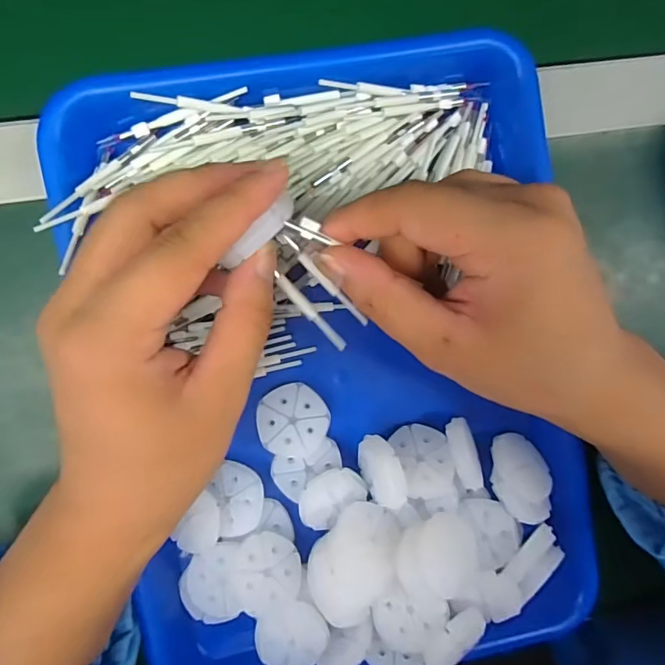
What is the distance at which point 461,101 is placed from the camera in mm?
267

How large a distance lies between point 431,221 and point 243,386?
3.66 inches

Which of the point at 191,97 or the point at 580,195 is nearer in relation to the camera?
the point at 191,97

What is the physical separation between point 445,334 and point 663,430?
109mm

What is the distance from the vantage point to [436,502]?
28.0cm

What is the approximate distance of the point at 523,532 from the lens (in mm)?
279

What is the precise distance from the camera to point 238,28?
2.445 feet

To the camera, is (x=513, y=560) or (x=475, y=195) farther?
(x=513, y=560)

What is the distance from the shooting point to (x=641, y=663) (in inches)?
11.68

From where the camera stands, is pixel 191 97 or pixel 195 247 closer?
pixel 195 247

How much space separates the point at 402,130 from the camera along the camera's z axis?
261 millimetres

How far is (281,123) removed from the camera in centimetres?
24.6

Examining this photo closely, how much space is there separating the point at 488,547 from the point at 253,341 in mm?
184

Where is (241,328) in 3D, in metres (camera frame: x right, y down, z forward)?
(-0.035, -0.002, 0.185)

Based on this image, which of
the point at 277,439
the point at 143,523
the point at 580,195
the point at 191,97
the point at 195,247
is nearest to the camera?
the point at 195,247

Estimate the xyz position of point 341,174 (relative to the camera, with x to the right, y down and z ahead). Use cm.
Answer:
(0.5, -8.2, 25.7)

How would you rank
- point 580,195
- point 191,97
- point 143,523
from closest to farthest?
point 143,523, point 191,97, point 580,195

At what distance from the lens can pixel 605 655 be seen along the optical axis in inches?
12.14

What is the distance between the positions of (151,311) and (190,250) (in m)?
0.02

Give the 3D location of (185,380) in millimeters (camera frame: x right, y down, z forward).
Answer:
(-54, 17, 181)

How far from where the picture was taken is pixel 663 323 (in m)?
0.32

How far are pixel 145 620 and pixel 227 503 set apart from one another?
0.07 m

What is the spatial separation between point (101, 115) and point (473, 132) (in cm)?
19.2
